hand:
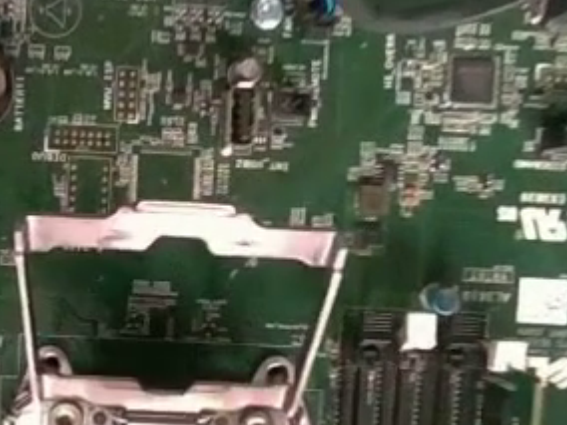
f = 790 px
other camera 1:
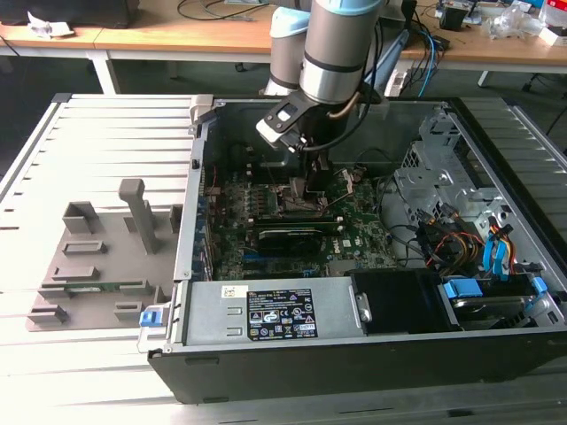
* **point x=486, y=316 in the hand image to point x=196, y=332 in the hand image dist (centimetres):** 7
